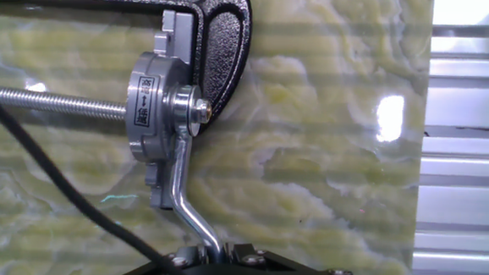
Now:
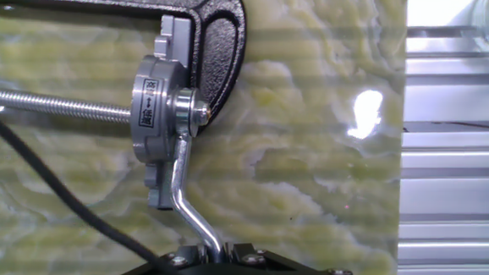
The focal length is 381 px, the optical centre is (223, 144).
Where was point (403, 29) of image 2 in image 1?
[429, 27]
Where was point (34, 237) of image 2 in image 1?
[39, 226]
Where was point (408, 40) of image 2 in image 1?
[433, 39]
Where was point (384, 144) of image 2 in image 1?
[403, 148]
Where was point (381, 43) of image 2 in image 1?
[404, 41]
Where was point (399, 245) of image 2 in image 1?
[414, 255]
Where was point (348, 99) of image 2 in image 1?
[366, 99]
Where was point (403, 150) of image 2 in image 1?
[423, 155]
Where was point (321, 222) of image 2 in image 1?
[332, 226]
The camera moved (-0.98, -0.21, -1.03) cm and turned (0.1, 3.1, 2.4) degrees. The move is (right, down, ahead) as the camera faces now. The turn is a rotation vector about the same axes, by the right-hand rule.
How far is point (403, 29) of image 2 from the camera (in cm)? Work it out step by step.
Same point in image 1: (429, 27)
Lens distortion: small
Corrected for the turn = (429, 27) rotated by (-0.1, -3.1, -2.4) degrees = (398, 23)
Shift in y = 23 − 29 = -6 px, too small to triangulate
Depth by eye ≈ 32.2 cm
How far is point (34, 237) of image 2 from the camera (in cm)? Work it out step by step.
Same point in image 1: (39, 226)
Lens distortion: small
Corrected for the turn = (39, 226) rotated by (-0.1, -3.1, -2.4) degrees = (17, 237)
Shift in x = 17 − 34 = -17 px
Pixels from centre = 17 − 223 = -206 px
Depth = (focal length × move right − pixels from centre × move ahead) ÷ shift = (381 × (-0.98) − (-206) × (-1.03)) ÷ (-17) = (-373.38 − 212.18) ÷ (-17) = -585.56 ÷ (-17) = 34.4 cm
